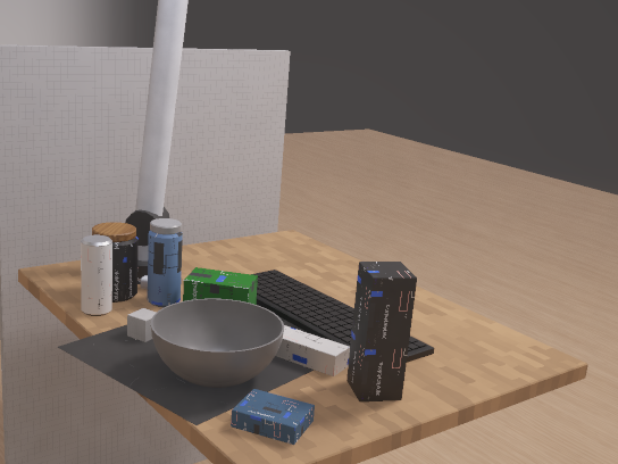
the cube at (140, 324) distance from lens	4 ft
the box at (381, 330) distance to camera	4 ft
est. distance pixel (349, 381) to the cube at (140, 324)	1 ft
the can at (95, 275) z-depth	5 ft
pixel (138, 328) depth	4 ft
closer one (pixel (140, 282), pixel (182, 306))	pixel (182, 306)
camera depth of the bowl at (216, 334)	4 ft
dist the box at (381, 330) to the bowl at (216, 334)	1 ft
